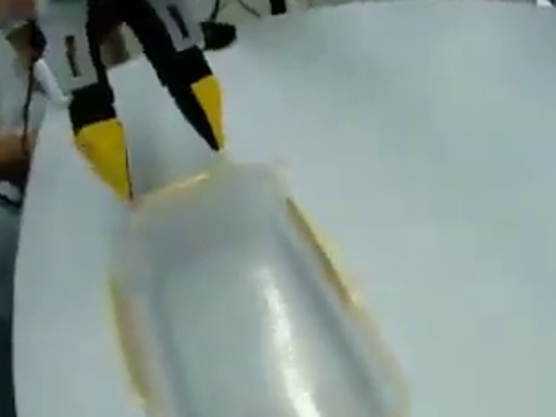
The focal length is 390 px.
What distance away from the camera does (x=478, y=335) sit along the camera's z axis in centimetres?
21.9

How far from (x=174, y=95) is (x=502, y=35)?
22.06 inches

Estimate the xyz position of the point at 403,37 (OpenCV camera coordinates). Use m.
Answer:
(0.173, -0.260, 0.508)

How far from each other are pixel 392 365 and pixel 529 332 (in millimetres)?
103

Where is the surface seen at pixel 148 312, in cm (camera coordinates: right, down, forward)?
(-9.5, 7.2, 26.3)

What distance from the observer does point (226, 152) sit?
1.197 feet

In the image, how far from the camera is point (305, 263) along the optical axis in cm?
27.2

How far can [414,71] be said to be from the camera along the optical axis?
0.44 m

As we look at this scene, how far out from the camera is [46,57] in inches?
7.03

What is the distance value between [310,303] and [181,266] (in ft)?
0.34

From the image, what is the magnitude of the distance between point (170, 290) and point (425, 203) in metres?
0.21

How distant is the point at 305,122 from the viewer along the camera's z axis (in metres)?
0.38

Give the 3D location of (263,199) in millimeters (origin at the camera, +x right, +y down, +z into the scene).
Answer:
(-12, -8, 318)

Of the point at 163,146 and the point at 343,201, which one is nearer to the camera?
the point at 343,201

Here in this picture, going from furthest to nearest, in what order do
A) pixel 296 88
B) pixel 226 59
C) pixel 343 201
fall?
1. pixel 226 59
2. pixel 296 88
3. pixel 343 201

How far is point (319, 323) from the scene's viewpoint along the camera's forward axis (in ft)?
0.79

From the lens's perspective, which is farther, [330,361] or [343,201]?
[343,201]

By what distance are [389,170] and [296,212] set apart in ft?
0.30

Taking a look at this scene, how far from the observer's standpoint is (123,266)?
29.4 centimetres

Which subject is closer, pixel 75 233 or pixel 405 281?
pixel 405 281

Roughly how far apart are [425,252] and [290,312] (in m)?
0.11

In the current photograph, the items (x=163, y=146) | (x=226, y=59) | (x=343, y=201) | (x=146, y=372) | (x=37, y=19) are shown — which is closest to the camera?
(x=37, y=19)

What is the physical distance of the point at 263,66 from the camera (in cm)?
47.2
